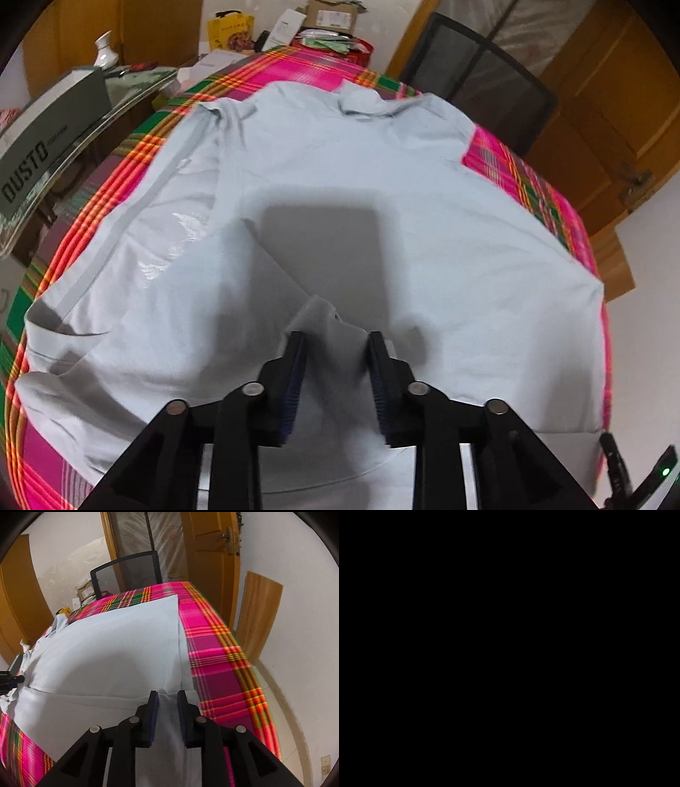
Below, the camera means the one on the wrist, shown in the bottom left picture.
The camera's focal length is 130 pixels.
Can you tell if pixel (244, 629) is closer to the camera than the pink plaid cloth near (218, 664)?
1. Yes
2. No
2
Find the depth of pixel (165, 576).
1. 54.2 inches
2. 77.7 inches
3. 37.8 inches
1
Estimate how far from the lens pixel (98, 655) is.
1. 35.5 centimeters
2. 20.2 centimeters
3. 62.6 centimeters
2
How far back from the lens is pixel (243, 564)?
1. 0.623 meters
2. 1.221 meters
1
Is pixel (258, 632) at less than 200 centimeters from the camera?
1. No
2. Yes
2
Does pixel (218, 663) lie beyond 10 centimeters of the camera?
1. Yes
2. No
1
